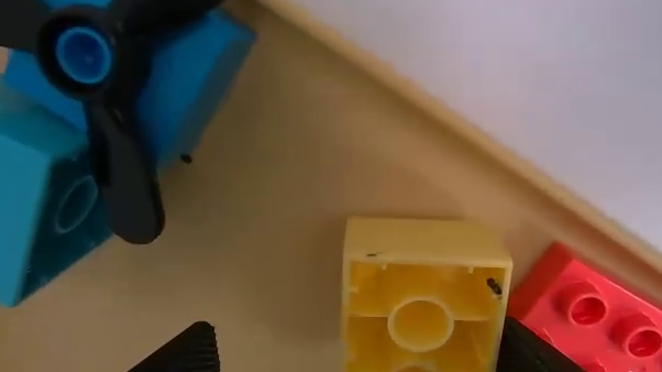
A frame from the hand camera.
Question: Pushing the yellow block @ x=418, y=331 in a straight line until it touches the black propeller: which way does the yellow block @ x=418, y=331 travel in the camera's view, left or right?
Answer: left

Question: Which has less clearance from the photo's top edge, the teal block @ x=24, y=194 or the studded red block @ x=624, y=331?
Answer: the teal block

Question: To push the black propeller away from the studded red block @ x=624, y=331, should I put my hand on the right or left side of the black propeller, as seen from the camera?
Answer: right

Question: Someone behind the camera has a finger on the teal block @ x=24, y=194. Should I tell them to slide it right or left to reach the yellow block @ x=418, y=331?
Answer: right

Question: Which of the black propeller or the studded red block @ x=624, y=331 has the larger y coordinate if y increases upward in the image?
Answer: the black propeller

